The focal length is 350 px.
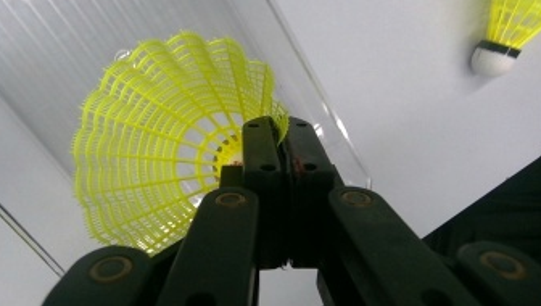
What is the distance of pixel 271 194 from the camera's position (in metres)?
0.087

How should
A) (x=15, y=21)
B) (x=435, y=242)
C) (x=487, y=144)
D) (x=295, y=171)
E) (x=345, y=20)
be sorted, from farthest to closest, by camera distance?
(x=435, y=242) → (x=487, y=144) → (x=345, y=20) → (x=15, y=21) → (x=295, y=171)

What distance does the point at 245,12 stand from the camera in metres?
0.228

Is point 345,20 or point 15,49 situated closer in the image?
point 15,49

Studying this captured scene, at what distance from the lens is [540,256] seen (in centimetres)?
39.5

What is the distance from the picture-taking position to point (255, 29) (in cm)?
23.2

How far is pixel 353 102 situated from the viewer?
0.259m

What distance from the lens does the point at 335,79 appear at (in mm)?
252

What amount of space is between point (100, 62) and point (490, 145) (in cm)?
30.2

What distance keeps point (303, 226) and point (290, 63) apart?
0.173 metres

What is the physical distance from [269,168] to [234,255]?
34 mm

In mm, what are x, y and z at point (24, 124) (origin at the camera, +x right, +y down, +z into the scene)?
(-153, -18, 211)

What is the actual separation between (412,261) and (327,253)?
0.026 m

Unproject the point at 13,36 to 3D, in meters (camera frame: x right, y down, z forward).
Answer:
(-0.151, -0.069, 0.200)

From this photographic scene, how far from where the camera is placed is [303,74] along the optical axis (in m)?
0.246

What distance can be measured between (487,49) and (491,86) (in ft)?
0.139

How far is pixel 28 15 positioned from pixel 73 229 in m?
0.136

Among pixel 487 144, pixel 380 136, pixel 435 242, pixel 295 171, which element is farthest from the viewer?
pixel 435 242

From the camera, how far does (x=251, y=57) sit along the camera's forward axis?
23.5 cm

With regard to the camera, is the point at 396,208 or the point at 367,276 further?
the point at 396,208

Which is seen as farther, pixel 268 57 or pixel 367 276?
pixel 268 57

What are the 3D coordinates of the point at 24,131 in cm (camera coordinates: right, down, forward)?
(-15.4, -1.4, 21.2)

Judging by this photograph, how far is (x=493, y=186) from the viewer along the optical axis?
30.4cm
